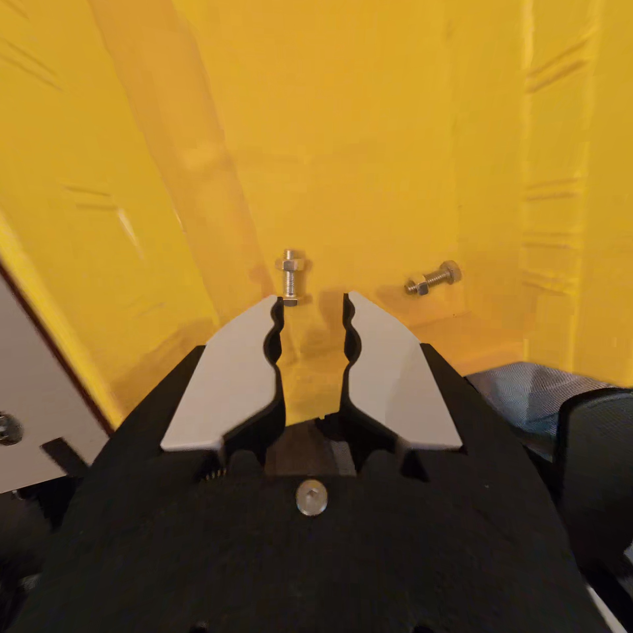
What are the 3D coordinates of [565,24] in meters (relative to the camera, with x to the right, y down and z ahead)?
(0.095, -0.112, 0.101)

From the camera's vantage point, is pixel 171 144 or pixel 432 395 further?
pixel 171 144

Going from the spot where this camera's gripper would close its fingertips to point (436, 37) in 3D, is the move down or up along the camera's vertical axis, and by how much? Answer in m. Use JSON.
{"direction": "up", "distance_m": 0.154}

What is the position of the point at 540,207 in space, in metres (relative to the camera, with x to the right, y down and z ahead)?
(0.110, -0.053, 0.131)

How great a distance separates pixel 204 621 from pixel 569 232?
17.6cm

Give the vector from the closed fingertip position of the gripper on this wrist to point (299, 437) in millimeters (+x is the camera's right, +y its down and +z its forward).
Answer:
(-33, 251, 386)

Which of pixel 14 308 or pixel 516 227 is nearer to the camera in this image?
pixel 516 227

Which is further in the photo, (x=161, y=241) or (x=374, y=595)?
(x=161, y=241)

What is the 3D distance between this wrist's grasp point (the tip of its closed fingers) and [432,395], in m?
0.084

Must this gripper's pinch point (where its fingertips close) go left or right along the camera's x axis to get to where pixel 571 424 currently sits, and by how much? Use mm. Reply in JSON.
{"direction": "right", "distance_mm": 229}

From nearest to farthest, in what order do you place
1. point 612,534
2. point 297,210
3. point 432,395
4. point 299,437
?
point 432,395 < point 297,210 < point 612,534 < point 299,437

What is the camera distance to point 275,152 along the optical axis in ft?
0.540

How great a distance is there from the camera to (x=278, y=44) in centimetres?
14.8

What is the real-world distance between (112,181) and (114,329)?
0.072m

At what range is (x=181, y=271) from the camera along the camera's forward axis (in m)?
0.162

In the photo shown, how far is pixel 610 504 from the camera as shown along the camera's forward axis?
0.264m

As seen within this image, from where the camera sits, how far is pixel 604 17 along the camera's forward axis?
0.091 meters

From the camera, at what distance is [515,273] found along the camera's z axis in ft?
0.510

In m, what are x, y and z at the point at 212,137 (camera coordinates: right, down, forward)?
(-0.063, -0.107, 0.159)

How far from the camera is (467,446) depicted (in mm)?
62

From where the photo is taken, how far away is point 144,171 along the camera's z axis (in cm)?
14.8

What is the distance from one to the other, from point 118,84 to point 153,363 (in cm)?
15.4

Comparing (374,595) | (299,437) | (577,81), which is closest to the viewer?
(374,595)

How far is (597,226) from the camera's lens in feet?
0.364

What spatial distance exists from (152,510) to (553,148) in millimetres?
189

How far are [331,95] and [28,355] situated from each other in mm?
285

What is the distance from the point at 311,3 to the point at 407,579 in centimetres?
23.4
